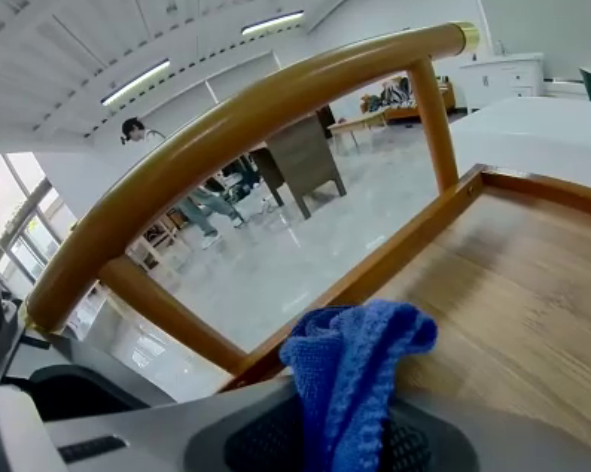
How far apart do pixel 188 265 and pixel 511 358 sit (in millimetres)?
2990

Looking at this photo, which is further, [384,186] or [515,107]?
[384,186]

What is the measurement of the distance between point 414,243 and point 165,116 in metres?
5.611

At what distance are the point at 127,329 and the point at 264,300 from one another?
209.7cm

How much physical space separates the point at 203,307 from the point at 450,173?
185.6 cm

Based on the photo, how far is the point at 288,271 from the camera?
1502 millimetres

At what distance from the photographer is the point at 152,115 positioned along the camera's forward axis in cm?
420.0

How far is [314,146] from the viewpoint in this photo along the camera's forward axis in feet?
6.049

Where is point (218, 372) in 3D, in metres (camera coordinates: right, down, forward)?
(-0.458, 0.746, 1.119)

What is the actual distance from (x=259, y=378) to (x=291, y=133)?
6.022 feet

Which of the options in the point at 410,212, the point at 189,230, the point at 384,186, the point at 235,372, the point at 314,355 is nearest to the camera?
the point at 314,355

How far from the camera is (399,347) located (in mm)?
71

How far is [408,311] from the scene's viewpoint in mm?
78

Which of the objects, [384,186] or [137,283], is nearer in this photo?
[137,283]

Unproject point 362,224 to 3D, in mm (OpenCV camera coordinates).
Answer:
(462, -89, 1531)

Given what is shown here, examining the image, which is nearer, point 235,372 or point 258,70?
point 235,372

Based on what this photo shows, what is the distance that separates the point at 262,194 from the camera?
363.1 cm

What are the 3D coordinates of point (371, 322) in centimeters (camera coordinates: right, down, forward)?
(2.8, 3.2, 7.7)

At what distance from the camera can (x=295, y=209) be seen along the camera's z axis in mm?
2392

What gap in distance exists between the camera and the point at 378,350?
7.0 centimetres

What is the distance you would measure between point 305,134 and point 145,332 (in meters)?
2.345

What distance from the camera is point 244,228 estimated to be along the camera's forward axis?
269.0 centimetres

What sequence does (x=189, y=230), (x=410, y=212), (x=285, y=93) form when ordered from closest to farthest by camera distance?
(x=285, y=93) → (x=410, y=212) → (x=189, y=230)
